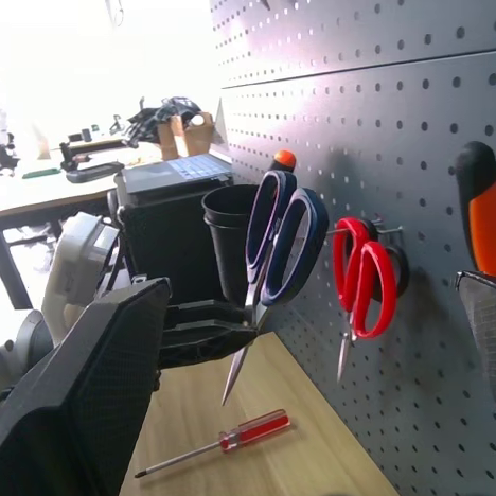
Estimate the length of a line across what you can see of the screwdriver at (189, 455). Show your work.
Real span ≈ 17.9 cm
Endpoints: (136, 477), (287, 416)
Span in pixels = √((287 - 136)² + (477 - 416)²) = 163 px
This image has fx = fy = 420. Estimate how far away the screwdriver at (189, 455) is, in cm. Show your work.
Distance from the camera = focal length · real span / span in pixels = 420 · 17.9 / 163 = 46.1 cm
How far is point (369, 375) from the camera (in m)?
0.40
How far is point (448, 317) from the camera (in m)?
0.27
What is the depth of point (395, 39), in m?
0.25
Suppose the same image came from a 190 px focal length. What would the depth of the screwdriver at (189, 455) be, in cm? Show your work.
Distance from the camera = focal length · real span / span in pixels = 190 · 17.9 / 163 = 20.9 cm
